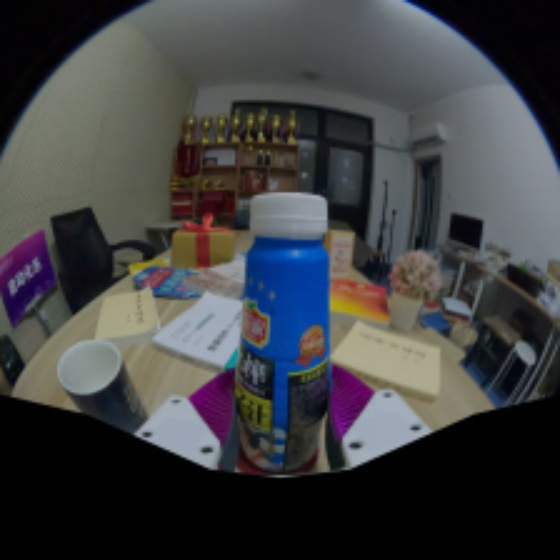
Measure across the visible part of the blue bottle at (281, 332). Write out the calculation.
True size: about 3.8 cm
Edges: (243, 332), (328, 332)
Size in pixels = 328 - 243 = 85 px
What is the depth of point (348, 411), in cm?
8.3
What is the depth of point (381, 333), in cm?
37.8
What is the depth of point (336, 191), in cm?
317.7
